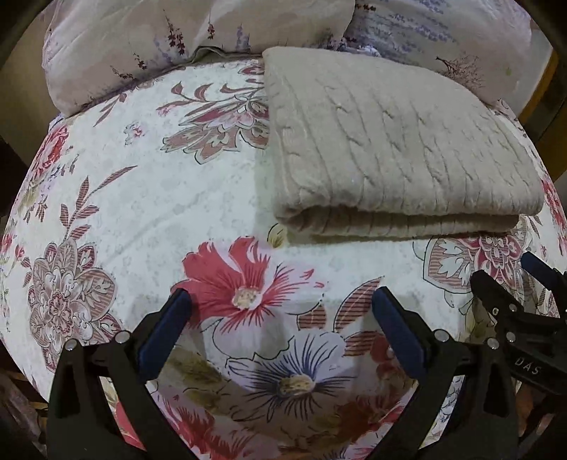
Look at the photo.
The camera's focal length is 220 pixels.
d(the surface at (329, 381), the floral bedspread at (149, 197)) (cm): 16.8
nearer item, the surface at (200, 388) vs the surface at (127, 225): surface at (200, 388)
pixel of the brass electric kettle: Not in view.
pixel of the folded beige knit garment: (396, 141)
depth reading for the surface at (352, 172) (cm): 9.5
